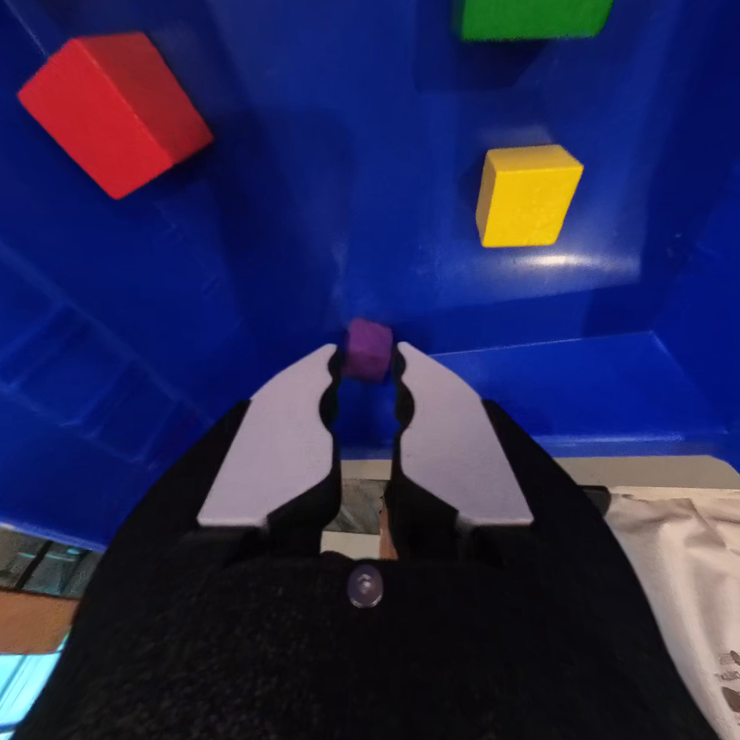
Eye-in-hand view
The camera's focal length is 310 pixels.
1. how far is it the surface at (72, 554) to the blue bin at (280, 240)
The distance of the surface at (72, 554) from the blue bin at (280, 240) is about 4.454 meters.
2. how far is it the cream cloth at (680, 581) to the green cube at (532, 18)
The distance of the cream cloth at (680, 581) from the green cube at (532, 18) is about 0.616 meters.
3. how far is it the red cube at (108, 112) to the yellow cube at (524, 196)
The distance of the red cube at (108, 112) from the yellow cube at (524, 196) is about 0.104 meters.
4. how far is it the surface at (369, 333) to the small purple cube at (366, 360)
The distance of the surface at (369, 333) from the small purple cube at (366, 360) is about 0.013 meters.
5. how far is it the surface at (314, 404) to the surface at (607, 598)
The distance of the surface at (314, 404) from the surface at (607, 598) is about 0.074 meters.
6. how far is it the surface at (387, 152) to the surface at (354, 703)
The distance of the surface at (387, 152) from the surface at (354, 703) is about 0.122 meters.
